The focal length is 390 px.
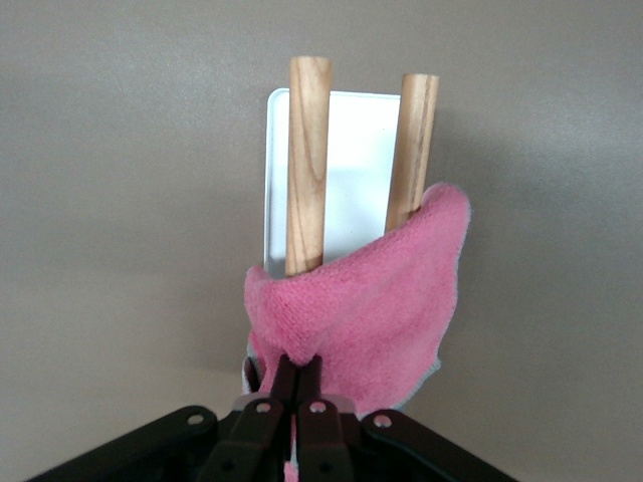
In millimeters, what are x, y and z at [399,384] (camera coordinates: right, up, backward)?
(39, -72, -202)

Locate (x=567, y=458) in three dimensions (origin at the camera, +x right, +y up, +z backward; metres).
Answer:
(0.209, -0.184, -0.333)

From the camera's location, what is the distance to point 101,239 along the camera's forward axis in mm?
288

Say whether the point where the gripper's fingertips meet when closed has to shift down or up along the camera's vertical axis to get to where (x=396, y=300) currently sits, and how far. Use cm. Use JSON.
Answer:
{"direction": "up", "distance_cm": 3.6}

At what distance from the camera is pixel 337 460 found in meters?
0.089

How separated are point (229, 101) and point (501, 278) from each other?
232 millimetres

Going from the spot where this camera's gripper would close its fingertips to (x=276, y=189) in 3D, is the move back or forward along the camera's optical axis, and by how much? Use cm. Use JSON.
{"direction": "forward", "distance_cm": 10.8}

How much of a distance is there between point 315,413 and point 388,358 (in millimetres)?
83

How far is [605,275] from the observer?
0.287m

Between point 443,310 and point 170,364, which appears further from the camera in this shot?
point 170,364

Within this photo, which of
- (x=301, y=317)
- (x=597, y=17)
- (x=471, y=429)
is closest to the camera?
(x=301, y=317)

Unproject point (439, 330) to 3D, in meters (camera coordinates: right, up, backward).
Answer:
(0.062, -0.046, -0.208)

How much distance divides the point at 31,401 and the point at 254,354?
276mm

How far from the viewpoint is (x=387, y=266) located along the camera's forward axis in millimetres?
168

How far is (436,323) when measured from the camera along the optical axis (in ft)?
0.671

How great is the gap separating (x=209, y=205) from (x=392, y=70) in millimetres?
154

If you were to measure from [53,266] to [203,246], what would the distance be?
0.118 m

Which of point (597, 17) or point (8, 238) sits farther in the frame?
point (8, 238)

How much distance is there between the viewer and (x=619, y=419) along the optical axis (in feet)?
1.053

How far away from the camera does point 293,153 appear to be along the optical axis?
144 millimetres

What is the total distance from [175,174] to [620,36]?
0.994 feet

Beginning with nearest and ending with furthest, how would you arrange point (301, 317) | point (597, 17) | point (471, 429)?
point (301, 317), point (597, 17), point (471, 429)

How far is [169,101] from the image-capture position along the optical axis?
0.851 ft

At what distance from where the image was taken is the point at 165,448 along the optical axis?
3.91 inches

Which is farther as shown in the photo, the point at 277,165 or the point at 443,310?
the point at 277,165

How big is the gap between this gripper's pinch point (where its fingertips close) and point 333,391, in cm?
2.1

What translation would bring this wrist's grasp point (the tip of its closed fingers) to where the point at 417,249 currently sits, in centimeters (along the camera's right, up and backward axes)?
(5.2, 6.0, -1.1)
